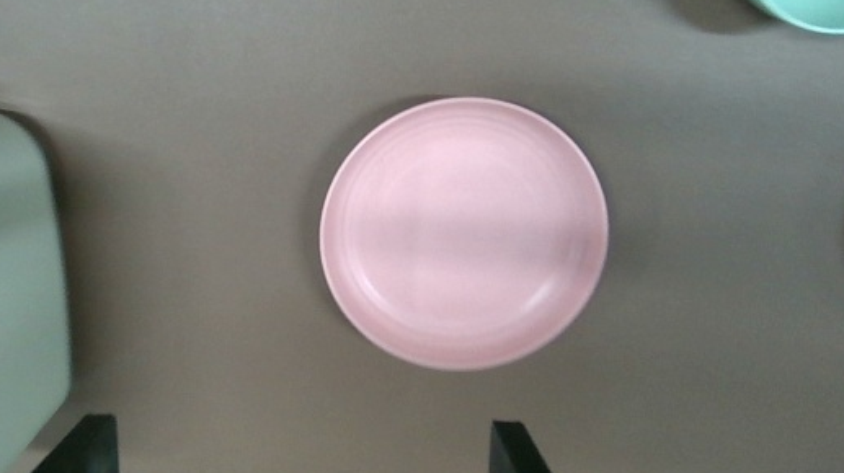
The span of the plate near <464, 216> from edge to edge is 199 mm.
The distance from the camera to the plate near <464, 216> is 459 mm.
